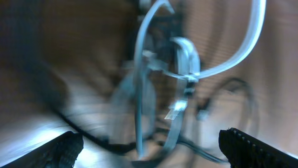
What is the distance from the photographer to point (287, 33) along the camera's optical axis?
0.380 m

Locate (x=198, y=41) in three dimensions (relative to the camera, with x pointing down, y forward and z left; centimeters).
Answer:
(-5.4, 18.9, -6.1)

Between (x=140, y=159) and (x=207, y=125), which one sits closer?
(x=140, y=159)

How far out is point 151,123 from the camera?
16.8 centimetres

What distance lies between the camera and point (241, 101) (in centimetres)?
29.4

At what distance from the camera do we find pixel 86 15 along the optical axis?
111 millimetres

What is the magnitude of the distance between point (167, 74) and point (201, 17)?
3.38 inches

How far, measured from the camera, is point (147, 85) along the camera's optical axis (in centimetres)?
15.5

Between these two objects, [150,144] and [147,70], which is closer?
[147,70]

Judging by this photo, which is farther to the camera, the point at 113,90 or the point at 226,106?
the point at 226,106

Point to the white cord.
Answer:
(140, 94)

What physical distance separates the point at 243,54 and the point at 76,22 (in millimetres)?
268

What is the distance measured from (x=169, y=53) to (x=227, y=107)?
0.557ft

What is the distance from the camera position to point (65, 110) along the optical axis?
0.376 ft

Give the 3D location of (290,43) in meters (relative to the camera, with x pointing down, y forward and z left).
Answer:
(-0.111, 0.410, -0.384)

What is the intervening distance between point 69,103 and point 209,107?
0.632 feet

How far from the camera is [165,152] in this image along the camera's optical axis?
19.1cm

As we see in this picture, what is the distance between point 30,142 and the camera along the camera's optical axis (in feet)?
0.344
